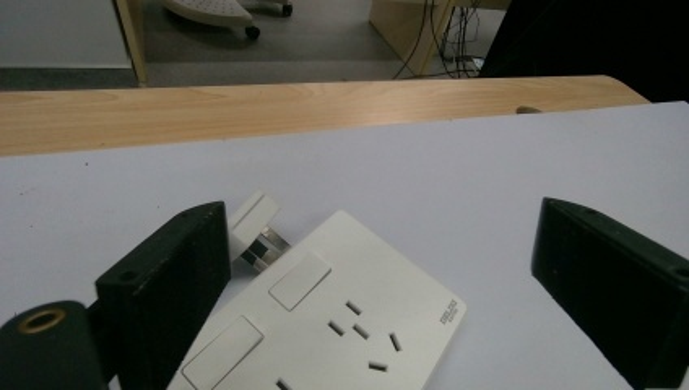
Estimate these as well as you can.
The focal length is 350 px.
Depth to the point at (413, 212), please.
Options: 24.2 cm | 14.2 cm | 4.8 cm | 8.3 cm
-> 24.2 cm
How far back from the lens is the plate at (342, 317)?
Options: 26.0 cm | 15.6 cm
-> 15.6 cm
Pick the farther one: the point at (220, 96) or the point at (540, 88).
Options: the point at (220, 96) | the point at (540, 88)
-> the point at (540, 88)
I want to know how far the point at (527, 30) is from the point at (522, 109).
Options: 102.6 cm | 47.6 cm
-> 102.6 cm
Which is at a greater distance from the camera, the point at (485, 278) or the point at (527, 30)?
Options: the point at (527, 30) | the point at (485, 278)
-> the point at (527, 30)
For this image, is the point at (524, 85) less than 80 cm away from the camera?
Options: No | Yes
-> Yes
